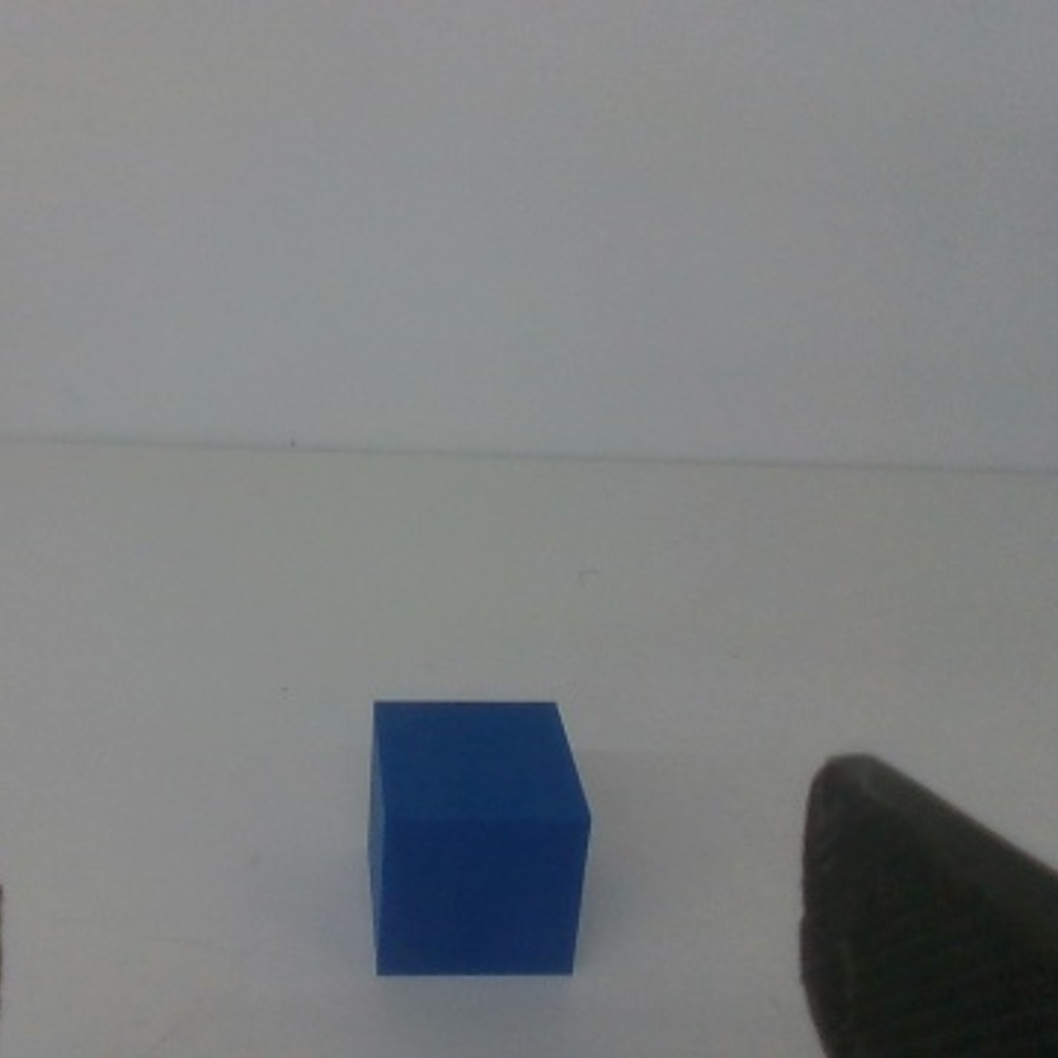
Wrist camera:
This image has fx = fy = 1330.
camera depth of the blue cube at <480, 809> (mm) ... 321
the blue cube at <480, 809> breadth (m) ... 0.052
